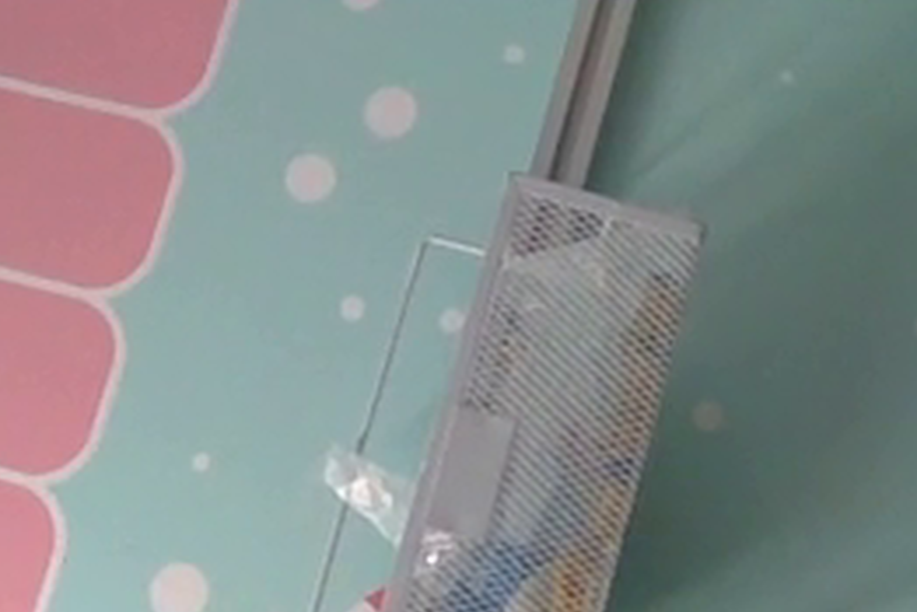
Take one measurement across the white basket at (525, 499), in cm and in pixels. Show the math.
Physical span ≈ 8.4 cm
Opposite edges: (424, 471), (626, 528)
Span in pixels = √((626 − 424)² + (528 − 471)²) = 210 px
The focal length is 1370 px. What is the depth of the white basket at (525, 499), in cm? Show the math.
Distance from the camera = focal length × physical span ÷ span in pixels = 1370 × 8.4 ÷ 210 = 54.8 cm
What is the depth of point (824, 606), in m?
0.660
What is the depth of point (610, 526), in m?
0.549
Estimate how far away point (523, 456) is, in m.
0.552
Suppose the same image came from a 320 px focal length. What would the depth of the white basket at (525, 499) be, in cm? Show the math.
Distance from the camera = focal length × physical span ÷ span in pixels = 320 × 8.4 ÷ 210 = 12.8 cm
